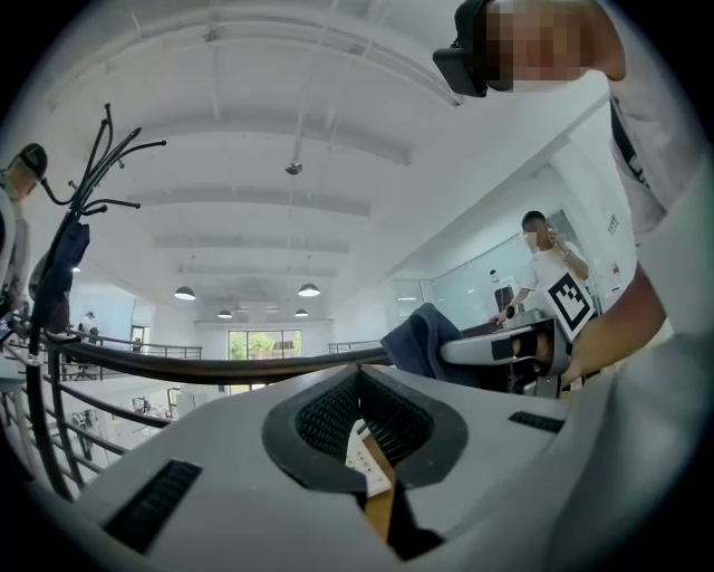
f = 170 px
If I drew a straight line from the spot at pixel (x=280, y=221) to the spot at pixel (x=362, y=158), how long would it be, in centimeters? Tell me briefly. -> I'd say 271 centimetres.
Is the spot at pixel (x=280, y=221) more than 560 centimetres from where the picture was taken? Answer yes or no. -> no
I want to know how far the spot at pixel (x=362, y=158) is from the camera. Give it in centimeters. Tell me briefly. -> The depth is 285 centimetres.
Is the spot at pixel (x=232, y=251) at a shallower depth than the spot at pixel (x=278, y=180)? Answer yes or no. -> no
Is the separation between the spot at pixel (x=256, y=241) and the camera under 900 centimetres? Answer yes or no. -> yes
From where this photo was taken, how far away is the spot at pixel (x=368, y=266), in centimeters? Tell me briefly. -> 504 centimetres from the camera.
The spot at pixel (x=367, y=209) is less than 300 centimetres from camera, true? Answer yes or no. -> no
